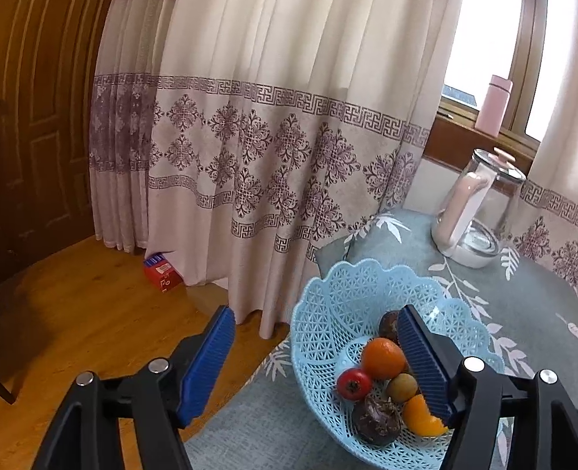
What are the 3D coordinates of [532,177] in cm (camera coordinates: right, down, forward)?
(53.6, -13.3, 43.1)

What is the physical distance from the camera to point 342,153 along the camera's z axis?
653 millimetres

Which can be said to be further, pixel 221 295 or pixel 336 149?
pixel 221 295

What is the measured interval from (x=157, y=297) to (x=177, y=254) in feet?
0.717

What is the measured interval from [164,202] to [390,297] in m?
1.042

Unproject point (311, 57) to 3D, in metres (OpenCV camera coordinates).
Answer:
(0.046, -0.436, 0.583)

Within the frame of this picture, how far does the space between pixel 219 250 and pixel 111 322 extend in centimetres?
59.3

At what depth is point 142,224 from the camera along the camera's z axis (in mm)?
1268

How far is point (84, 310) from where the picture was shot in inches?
38.65

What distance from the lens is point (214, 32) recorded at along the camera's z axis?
2.372 ft

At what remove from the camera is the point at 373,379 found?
21.6 centimetres

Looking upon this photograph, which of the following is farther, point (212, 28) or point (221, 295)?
point (221, 295)

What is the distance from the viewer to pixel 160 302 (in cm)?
112.6

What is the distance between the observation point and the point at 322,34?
0.530 metres

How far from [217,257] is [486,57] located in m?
1.191

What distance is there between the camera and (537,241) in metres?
0.489

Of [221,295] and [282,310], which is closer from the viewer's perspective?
[282,310]
